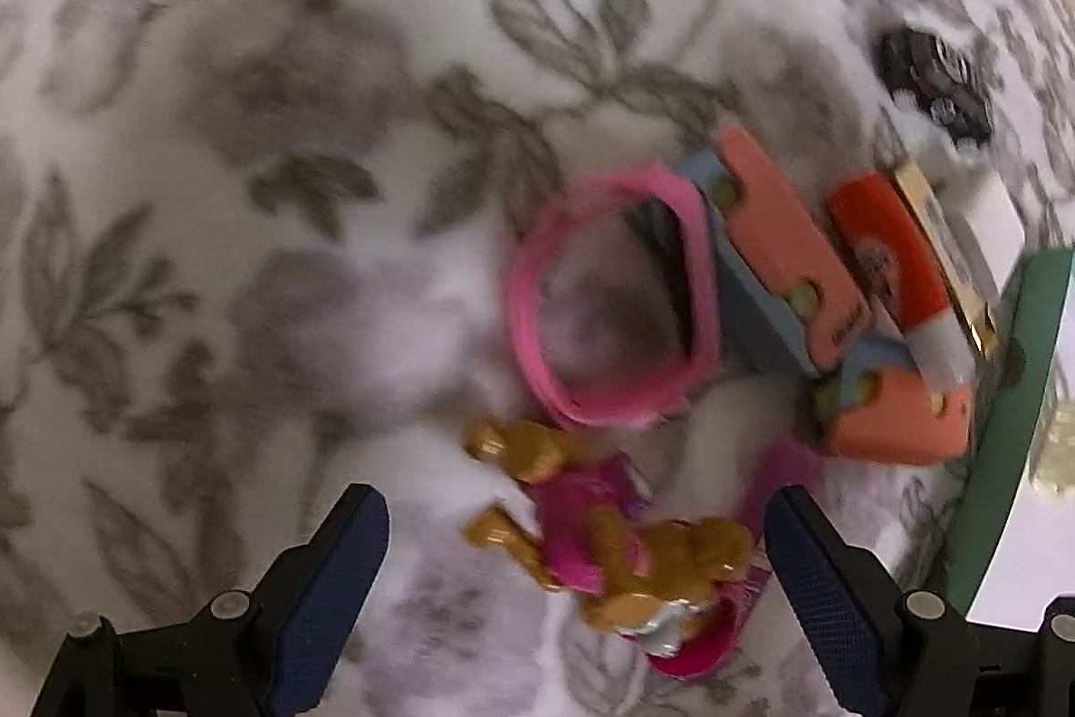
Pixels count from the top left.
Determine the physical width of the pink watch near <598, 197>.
4.8 cm

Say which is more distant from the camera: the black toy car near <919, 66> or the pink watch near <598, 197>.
the black toy car

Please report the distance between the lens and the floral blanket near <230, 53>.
12.2 cm

